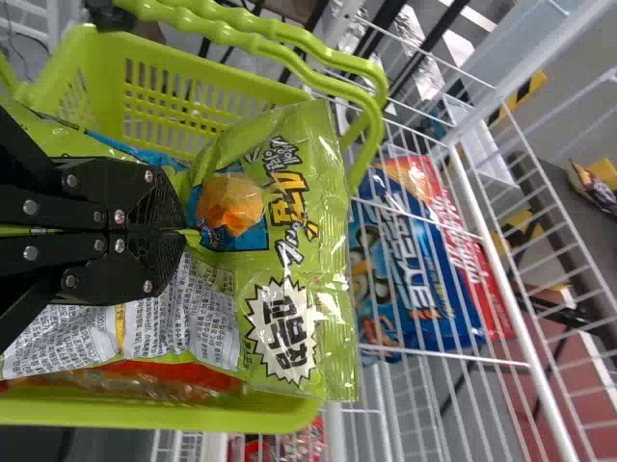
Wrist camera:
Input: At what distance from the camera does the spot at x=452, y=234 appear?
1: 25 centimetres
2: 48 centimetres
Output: 2
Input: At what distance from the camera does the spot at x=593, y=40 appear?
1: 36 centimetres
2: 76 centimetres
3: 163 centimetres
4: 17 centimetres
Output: 3
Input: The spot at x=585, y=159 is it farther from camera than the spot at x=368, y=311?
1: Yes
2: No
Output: 1
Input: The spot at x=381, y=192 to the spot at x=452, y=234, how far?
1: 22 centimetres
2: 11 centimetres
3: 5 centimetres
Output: 2
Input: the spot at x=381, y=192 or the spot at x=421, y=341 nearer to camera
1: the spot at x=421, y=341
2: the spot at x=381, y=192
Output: 1
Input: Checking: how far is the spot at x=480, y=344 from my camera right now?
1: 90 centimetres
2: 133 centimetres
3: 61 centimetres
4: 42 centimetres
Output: 4
